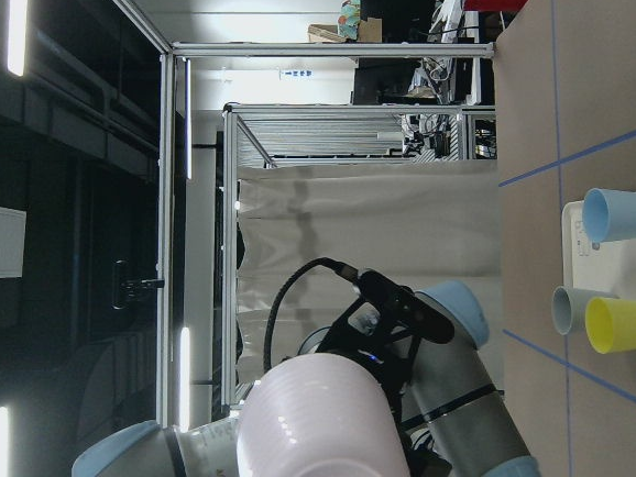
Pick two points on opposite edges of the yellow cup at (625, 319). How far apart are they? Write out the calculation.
Physical span ≈ 6.6 cm
Edge pixels: (625, 299), (625, 350)
Span in pixels = 350 - 299 = 51 px
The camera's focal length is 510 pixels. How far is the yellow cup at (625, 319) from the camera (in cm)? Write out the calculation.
Depth = focal length × physical span / span in pixels = 510 × 6.6 / 51 = 66.0 cm
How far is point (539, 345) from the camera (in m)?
1.136
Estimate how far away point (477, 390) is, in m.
0.451
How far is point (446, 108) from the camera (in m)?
2.072
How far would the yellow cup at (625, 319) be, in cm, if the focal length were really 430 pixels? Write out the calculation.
Depth = focal length × physical span / span in pixels = 430 × 6.6 / 51 = 55.6 cm
